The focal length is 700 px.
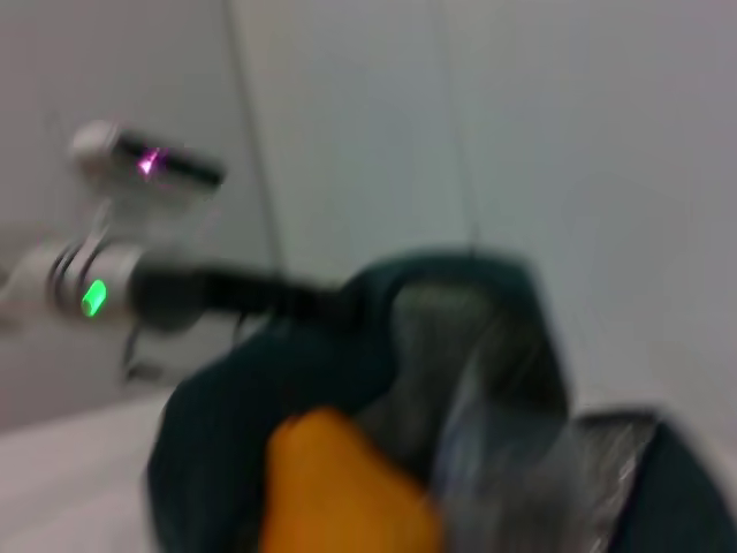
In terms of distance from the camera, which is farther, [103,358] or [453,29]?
[103,358]

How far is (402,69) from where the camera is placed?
656mm

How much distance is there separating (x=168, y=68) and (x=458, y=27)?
664 millimetres

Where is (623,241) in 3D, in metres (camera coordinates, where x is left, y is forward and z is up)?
(-0.170, 0.481, 0.027)

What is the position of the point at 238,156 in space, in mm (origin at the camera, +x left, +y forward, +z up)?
(226, 1149, 204)

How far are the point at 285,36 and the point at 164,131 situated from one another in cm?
31.9

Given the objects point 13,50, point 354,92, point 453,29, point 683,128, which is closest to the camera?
point 683,128

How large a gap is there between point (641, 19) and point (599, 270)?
173 mm

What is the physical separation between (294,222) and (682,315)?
0.660 metres

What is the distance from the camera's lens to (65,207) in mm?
1057

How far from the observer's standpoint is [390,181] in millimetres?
731

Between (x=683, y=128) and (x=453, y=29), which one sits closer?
(x=683, y=128)

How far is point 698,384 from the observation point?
0.460 meters

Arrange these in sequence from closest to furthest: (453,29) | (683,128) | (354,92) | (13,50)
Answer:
(683,128) → (453,29) → (354,92) → (13,50)

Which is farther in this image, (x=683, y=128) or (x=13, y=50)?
(x=13, y=50)

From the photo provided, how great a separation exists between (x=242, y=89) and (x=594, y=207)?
2.469ft

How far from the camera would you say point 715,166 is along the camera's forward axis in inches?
15.87

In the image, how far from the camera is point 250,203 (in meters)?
1.168

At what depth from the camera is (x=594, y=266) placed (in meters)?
0.514

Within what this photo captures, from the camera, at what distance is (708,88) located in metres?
0.395

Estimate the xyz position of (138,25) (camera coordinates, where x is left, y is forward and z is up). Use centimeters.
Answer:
(36.0, 106.6, 38.6)

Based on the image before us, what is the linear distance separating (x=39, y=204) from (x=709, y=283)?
94.0 centimetres

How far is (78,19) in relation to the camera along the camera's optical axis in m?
1.033
